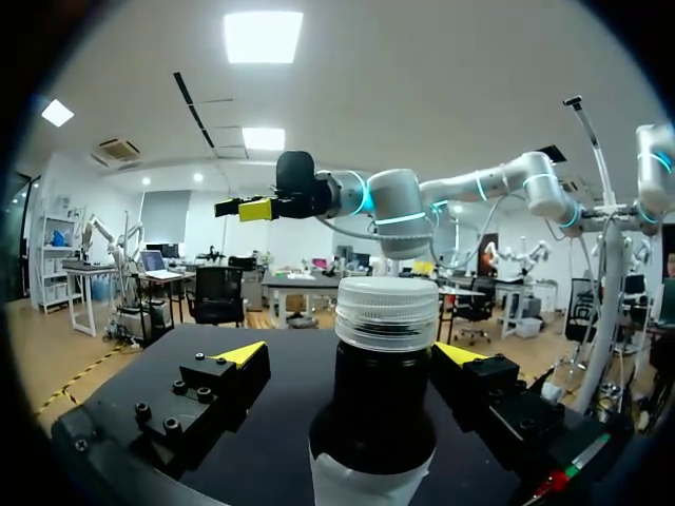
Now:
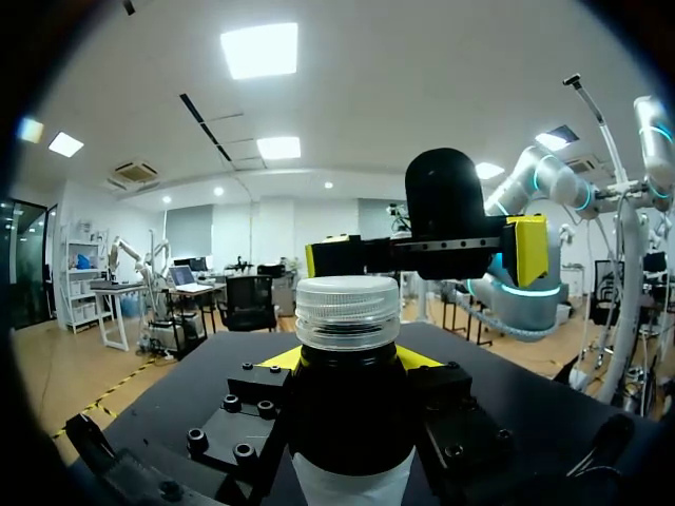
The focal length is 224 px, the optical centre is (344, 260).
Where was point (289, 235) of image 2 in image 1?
[264, 228]
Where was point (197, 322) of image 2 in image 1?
[165, 310]
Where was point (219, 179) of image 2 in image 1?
[200, 165]
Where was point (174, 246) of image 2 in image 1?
[148, 229]
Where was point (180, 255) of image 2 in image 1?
[153, 240]
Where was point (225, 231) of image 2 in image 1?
[199, 219]
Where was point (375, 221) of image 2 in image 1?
[353, 222]
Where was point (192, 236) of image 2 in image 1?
[166, 221]
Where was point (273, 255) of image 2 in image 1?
[246, 247]
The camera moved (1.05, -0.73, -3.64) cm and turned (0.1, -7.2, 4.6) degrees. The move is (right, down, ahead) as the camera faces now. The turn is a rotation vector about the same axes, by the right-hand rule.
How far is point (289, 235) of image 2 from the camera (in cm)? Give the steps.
Match in image 1: (264, 228)
Lens distortion: small
With the camera's turn undone = (264, 228) rotated by (-0.1, 7.2, -4.6) degrees = (292, 235)
Shift in x = 292 − 289 = 3 px, too small to triangulate
Depth by eye ≈ 433.0 cm
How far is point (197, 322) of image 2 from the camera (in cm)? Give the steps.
Match in image 1: (165, 310)
Lens distortion: too large to triangulate
Depth by eye ≈ 209.5 cm
